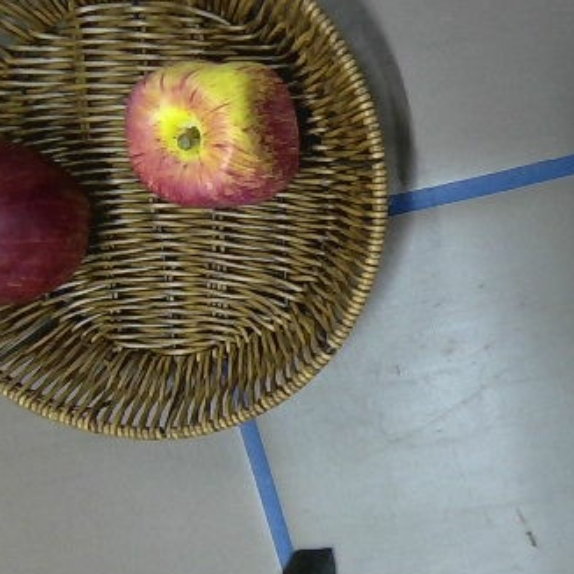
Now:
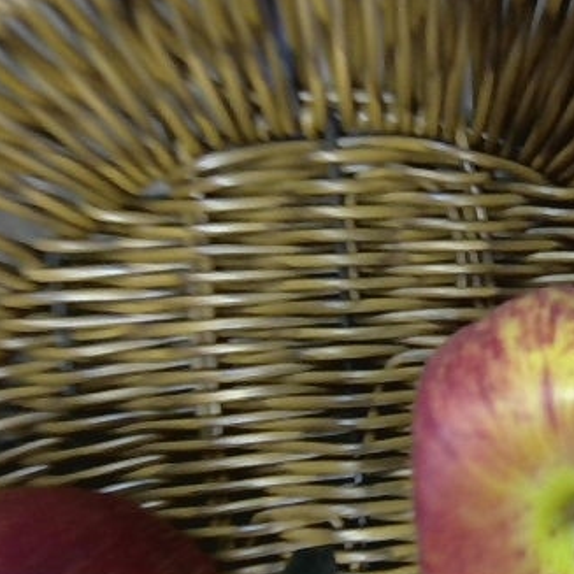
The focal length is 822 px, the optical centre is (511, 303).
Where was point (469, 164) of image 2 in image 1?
[194, 14]
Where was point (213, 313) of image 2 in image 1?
[86, 80]
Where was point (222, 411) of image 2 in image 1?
[90, 126]
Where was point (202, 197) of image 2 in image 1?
[80, 27]
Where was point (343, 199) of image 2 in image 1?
[140, 29]
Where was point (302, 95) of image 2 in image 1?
out of view
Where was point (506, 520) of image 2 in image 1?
[151, 126]
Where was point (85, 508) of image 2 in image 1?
[21, 147]
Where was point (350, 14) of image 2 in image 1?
out of view
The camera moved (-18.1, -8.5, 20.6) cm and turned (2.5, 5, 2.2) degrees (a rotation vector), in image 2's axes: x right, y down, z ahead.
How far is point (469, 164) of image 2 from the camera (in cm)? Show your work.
In image 1: (194, 14)
Lens distortion: small
With the camera's turn undone = (194, 14) rotated by (-2.5, -5, -2.2) degrees = (103, 57)
Disparity in x = 103 - 469 = -366 px
Pixels from centre = 103 - 511 = -408 px
Depth = (focal length · move right - pixels from centre · move ahead) / disparity = (822 · (-18.1) - (-408) · 20.6) / (-366) = (-14878.2 - (-8404.8)) / (-366) = -6473.4 / (-366) = 17.7 cm
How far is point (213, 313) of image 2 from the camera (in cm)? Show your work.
In image 1: (86, 80)
Lens distortion: small
With the camera's turn undone = (86, 80) rotated by (-2.5, -5, -2.2) degrees = (-12, 126)
Disparity in x = -12 - 213 = -225 px
Pixels from centre = -12 - 511 = -523 px
Depth = (focal length · move right - pixels from centre · move ahead) / disparity = (822 · (-18.1) - (-523) · 20.6) / (-225) = (-14878.2 - (-10773.8)) / (-225) = -4104.4 / (-225) = 18.2 cm
